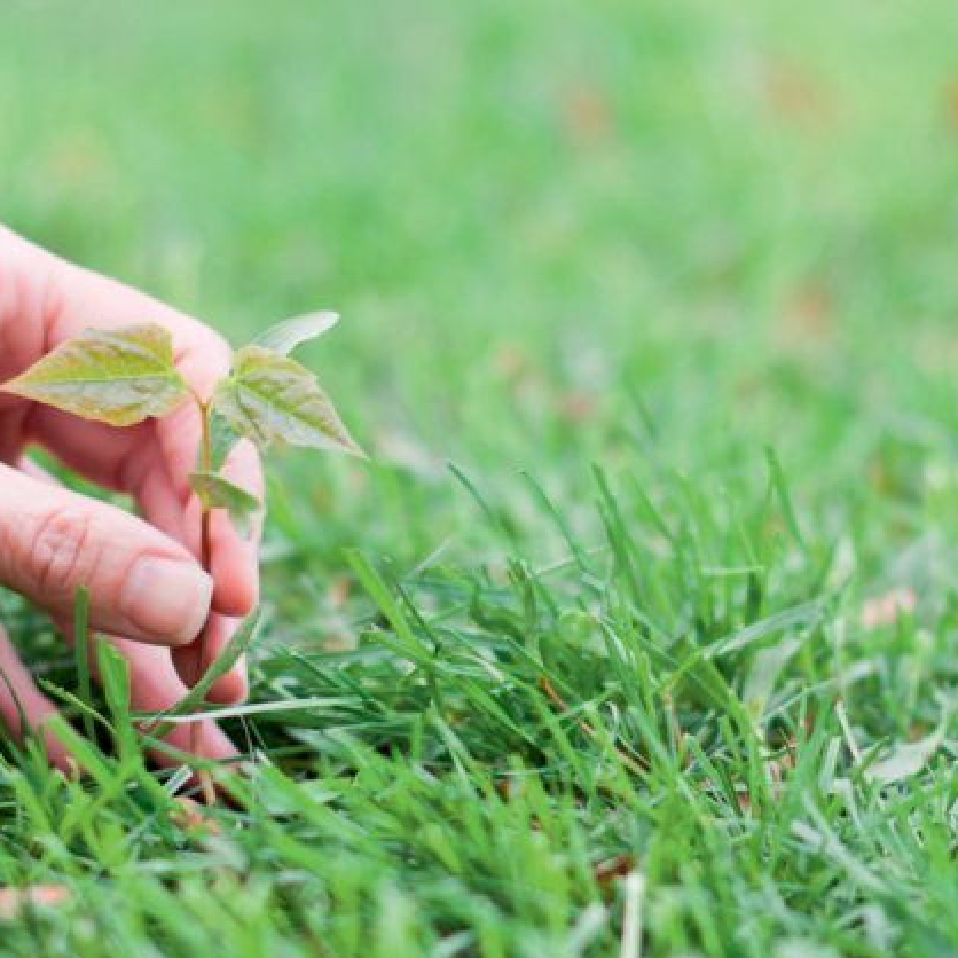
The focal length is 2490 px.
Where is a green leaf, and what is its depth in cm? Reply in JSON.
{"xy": [108, 377], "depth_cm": 45.8}
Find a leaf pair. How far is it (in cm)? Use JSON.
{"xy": [225, 418], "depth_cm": 46.7}
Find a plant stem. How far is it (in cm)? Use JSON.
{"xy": [207, 564], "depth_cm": 50.2}
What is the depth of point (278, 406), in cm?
45.5
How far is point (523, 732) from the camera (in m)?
0.479
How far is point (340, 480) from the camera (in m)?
0.659
